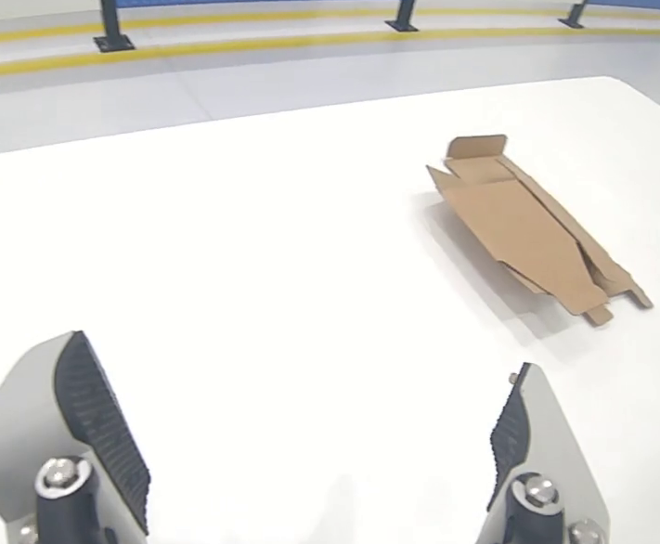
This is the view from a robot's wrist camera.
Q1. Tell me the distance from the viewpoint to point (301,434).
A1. 23.3 cm.

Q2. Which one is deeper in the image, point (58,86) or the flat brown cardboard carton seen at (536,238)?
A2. Point (58,86), it's more distant.

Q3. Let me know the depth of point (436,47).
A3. Approximately 248.6 cm.

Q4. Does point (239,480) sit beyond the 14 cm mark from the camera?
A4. Yes.

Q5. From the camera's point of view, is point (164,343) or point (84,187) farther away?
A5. It's point (84,187).

